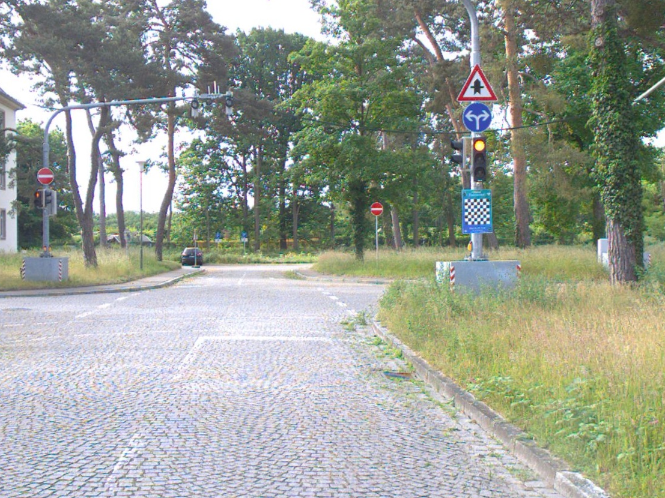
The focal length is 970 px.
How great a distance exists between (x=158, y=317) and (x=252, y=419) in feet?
42.3

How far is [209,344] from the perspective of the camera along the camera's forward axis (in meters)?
15.0

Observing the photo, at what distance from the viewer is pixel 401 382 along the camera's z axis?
11.8m

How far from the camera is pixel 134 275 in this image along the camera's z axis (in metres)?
43.9

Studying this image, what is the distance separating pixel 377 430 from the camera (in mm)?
8258

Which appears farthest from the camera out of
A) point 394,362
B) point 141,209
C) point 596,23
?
point 141,209

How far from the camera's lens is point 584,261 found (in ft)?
127

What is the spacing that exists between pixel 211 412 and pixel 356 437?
5.33 ft

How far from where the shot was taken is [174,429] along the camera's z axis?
801 centimetres

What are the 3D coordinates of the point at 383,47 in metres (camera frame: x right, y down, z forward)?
(2.67, -10.11, 51.17)

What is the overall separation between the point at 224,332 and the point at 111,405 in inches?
318

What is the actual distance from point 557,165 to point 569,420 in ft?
118

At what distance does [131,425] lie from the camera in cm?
821

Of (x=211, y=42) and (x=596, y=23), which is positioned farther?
(x=211, y=42)

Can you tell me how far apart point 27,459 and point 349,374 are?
5.34 metres

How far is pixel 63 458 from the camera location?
698cm

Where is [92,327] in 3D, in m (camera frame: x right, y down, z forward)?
(-4.71, 1.47, 18.92)

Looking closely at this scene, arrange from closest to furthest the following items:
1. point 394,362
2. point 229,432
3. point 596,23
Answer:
point 229,432 < point 394,362 < point 596,23

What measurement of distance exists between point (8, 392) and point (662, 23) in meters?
21.1

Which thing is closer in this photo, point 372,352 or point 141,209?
point 372,352

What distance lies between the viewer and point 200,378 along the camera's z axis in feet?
36.2

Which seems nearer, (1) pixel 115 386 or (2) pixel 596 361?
(2) pixel 596 361

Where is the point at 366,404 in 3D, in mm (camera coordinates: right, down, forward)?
(336, 1461, 9597)
